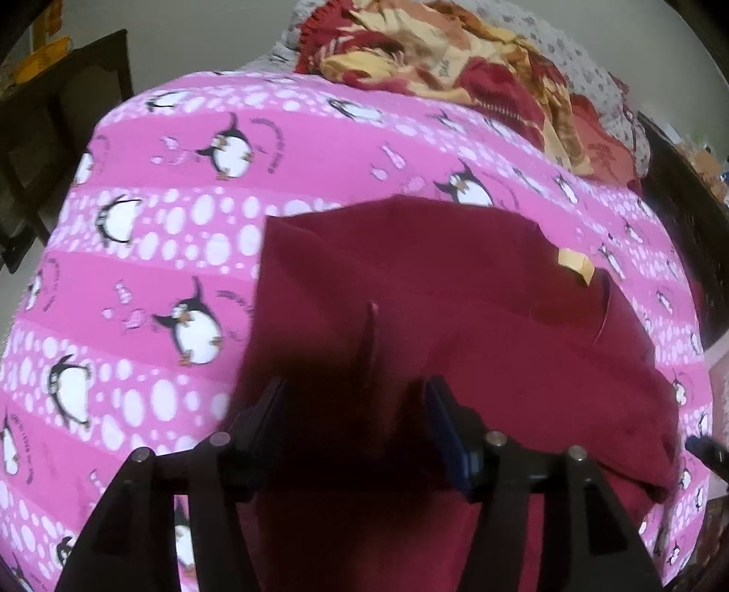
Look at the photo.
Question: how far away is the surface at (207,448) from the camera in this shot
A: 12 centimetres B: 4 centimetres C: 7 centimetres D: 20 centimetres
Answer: C

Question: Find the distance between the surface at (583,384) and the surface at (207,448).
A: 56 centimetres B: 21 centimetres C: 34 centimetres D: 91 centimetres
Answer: B

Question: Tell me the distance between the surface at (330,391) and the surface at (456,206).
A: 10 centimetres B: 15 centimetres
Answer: B

